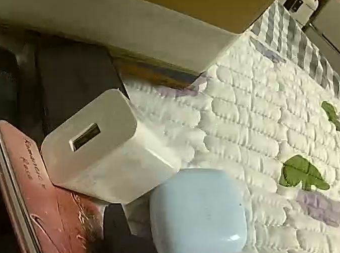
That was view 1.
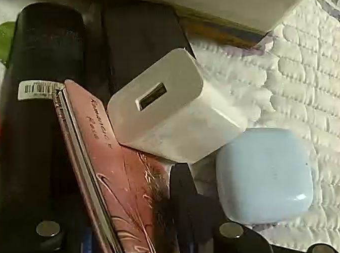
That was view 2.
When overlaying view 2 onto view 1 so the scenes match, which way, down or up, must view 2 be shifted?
down
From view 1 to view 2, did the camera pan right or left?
left
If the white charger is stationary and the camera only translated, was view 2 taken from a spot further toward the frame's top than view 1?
no
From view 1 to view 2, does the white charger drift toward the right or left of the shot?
right
